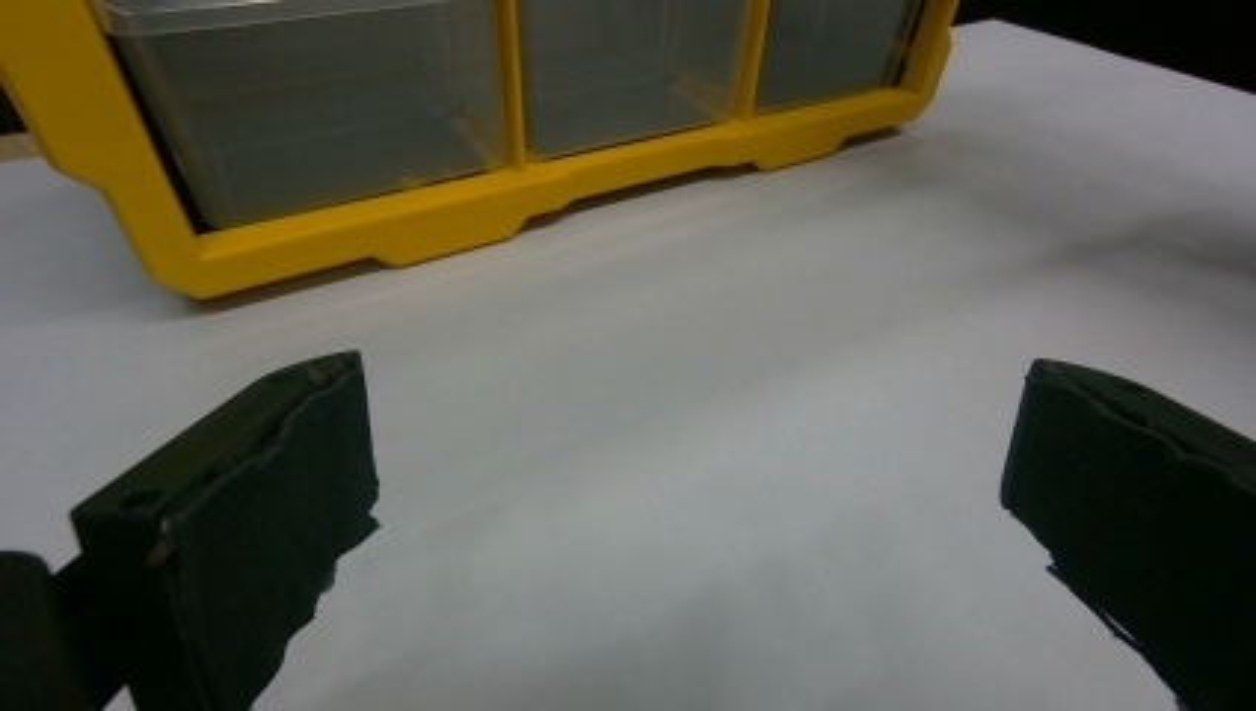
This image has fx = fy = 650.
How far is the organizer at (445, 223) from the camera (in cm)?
26.8
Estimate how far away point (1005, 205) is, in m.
0.320
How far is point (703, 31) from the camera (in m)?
0.279
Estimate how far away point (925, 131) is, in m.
0.387
